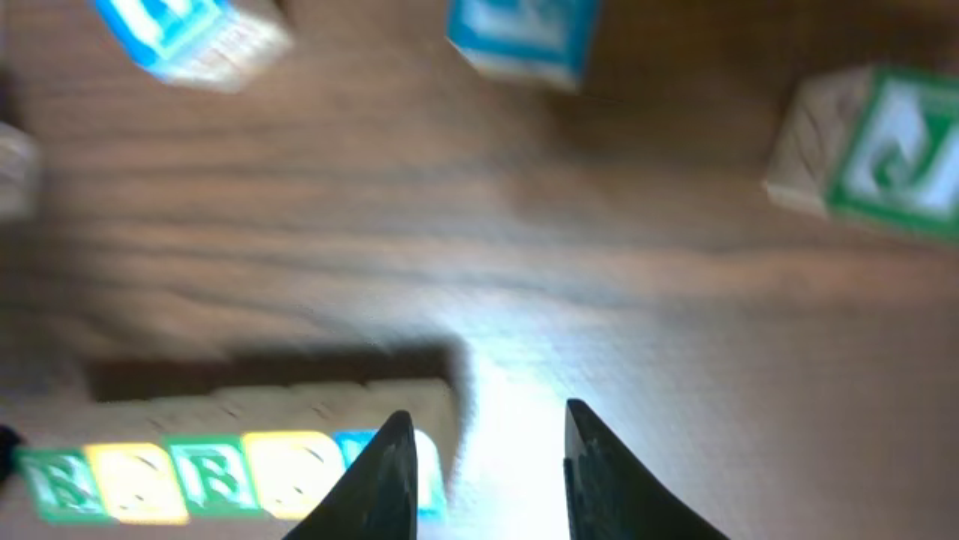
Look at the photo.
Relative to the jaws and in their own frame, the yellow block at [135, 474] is 11.4 cm left, 6.0 cm down and 4.6 cm forward.
